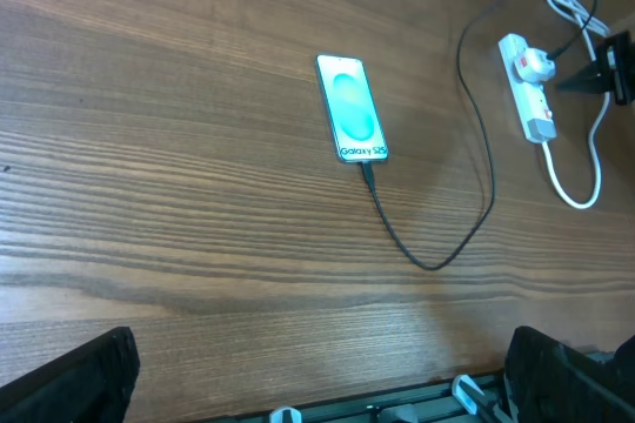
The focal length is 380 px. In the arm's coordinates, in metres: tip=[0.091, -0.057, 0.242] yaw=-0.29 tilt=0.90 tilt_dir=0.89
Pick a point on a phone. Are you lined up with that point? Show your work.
Phone: at (352, 111)
Spot straight below the gripper: (186, 347)
Gap right in the image ≈ 0.159 m
Gap up in the image ≈ 0.278 m
Image right, in the arm's axes = (cos(yaw), sin(yaw)) = (cos(-0.29), sin(-0.29)) = (0.958, -0.286)
Image up, in the arm's axes = (-sin(yaw), cos(yaw)) = (0.286, 0.958)
Move = gap right * image right + gap up * image up = 0.159 * (0.958, -0.286) + 0.278 * (0.286, 0.958) = (0.232, 0.221) m
Target = tip + move = (0.091, -0.057) + (0.232, 0.221) = (0.323, 0.164) m
Length of the move = sqrt(0.232^2 + 0.221^2) = 0.320 m
Lined up (within 0.02 m)? 0.320 >= 0.02, so no
